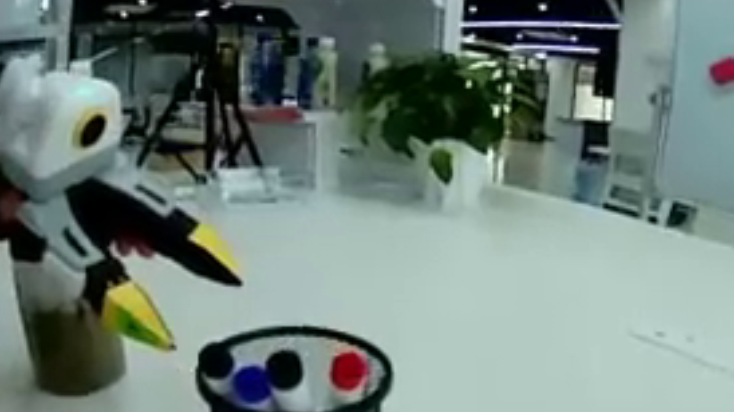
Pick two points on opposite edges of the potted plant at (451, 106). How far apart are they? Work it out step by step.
True size ≈ 25.1 cm
Edges: (408, 154), (495, 59)
Apparent size = √((495 − 408)² + (154 − 59)²) = 129 px
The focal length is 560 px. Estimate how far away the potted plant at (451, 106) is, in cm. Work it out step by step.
Distance = focal length × true size ÷ apparent size = 560 × 25.1 ÷ 129 = 109.0 cm
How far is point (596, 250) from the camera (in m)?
0.868
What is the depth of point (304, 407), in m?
0.208
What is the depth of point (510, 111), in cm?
105.1
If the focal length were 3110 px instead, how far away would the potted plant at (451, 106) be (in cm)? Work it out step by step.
Distance = focal length × true size ÷ apparent size = 3110 × 25.1 ÷ 129 = 605.1 cm
